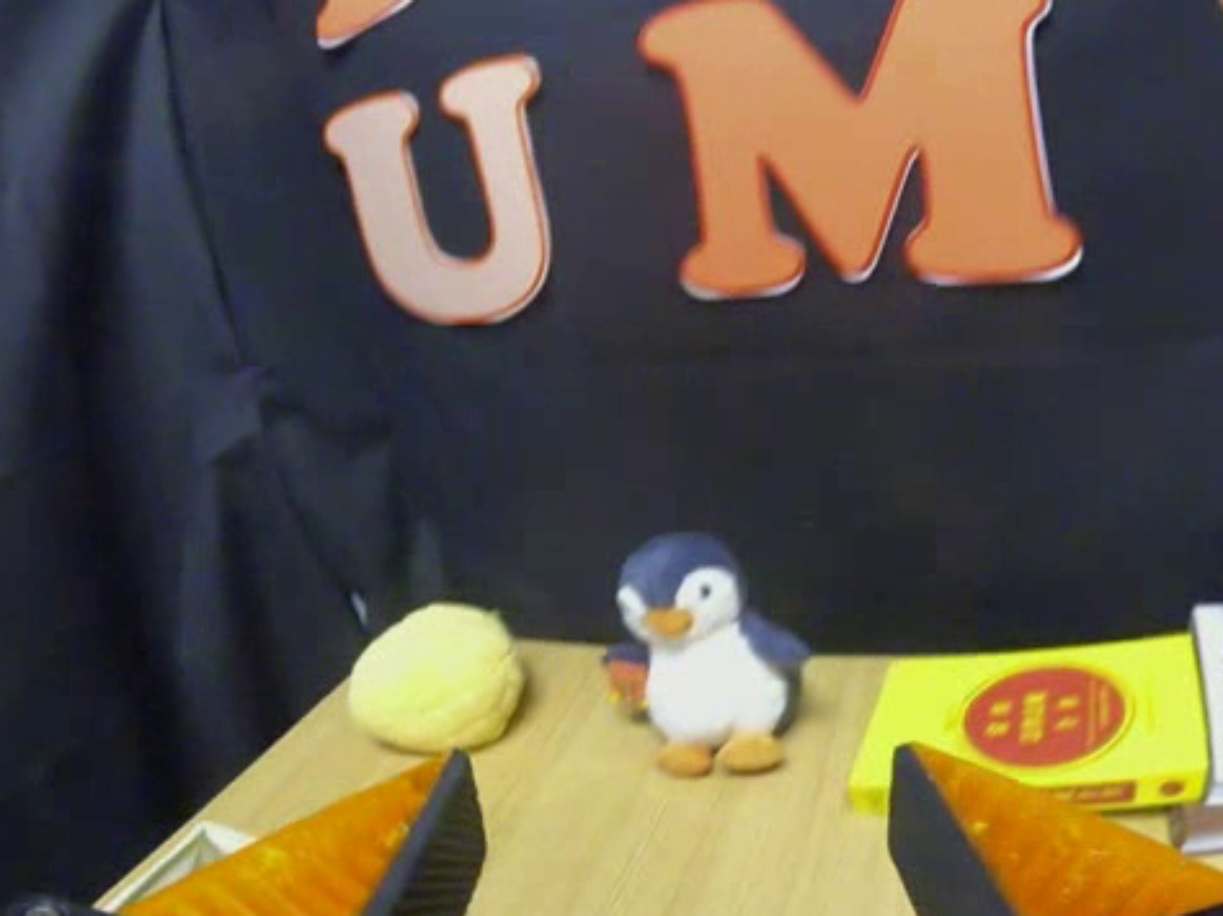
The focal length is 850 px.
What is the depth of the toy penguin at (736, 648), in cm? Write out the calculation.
Actual size ≈ 12.5 cm
Endpoints: (644, 667), (796, 636)
Size in pixels = sqrt((796 - 644)^2 + (667 - 636)^2) = 155 px
Distance = focal length * actual size / size in pixels = 850 * 12.5 / 155 = 68.5 cm
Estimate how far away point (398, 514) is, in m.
1.15
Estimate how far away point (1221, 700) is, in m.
0.48
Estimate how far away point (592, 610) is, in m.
1.02
